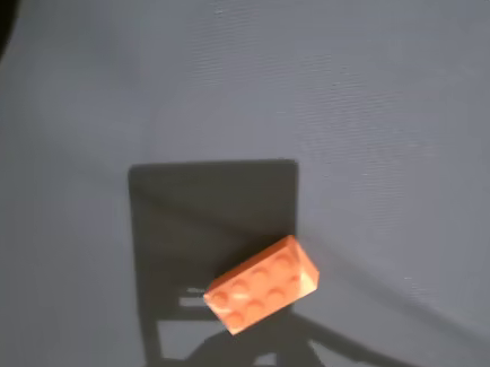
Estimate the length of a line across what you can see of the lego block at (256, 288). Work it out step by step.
Real span ≈ 3.2 cm
Edges: (214, 314), (309, 257)
Apparent span = sqrt((309 - 214)^2 + (314 - 257)^2) = 111 px
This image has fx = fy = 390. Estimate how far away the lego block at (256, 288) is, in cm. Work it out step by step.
Distance = focal length * real span / apparent span = 390 * 3.2 / 111 = 11.2 cm
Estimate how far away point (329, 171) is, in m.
0.11
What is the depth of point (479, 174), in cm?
9.9
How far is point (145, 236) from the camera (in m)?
0.12
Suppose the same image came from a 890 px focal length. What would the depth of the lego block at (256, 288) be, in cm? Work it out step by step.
Distance = focal length * real span / apparent span = 890 * 3.2 / 111 = 25.7 cm
